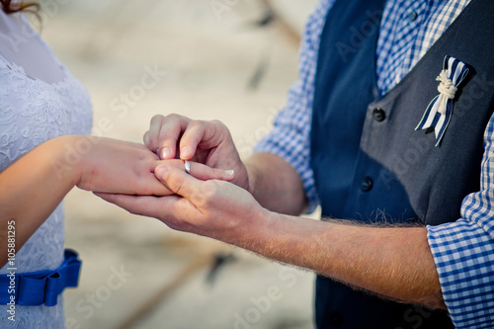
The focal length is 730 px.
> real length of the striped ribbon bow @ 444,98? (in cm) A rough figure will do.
Maybe 8 centimeters.
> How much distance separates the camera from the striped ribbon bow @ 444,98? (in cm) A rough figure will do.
The depth is 70 centimeters.
